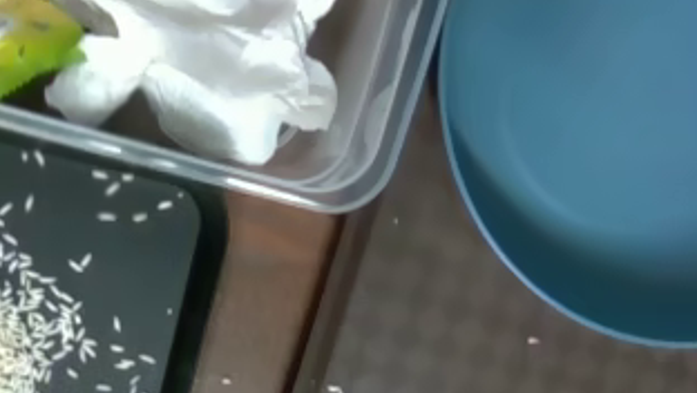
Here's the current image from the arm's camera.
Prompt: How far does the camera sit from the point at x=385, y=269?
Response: ~0.32 metres.

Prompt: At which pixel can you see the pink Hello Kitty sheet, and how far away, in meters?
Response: Not in the image.

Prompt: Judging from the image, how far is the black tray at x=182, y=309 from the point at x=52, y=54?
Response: ~0.12 metres.

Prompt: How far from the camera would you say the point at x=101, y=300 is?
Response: ~0.29 metres.

